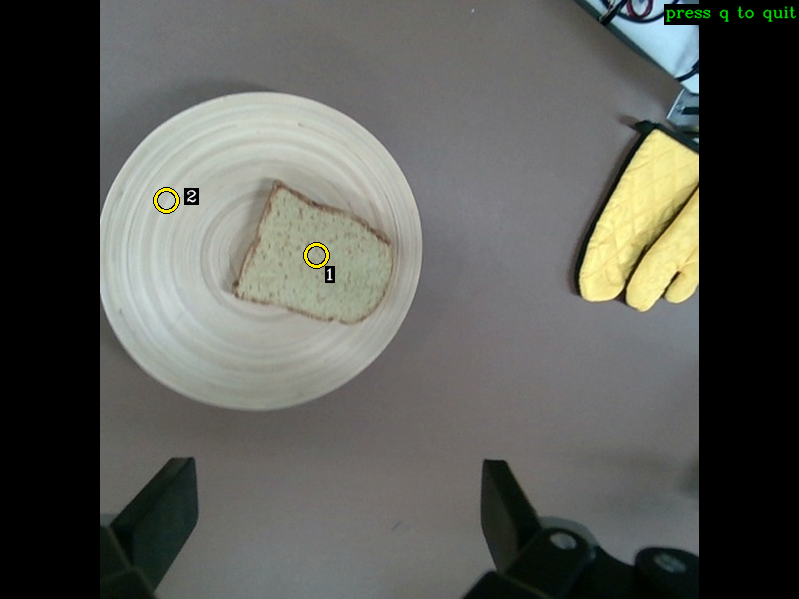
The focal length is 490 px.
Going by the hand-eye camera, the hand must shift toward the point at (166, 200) up.
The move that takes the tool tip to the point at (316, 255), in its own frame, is 4 cm to the left, 8 cm up and 32 cm forward.
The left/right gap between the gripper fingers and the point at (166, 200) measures 17 cm to the left.
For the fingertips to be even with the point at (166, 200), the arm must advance 26 cm.
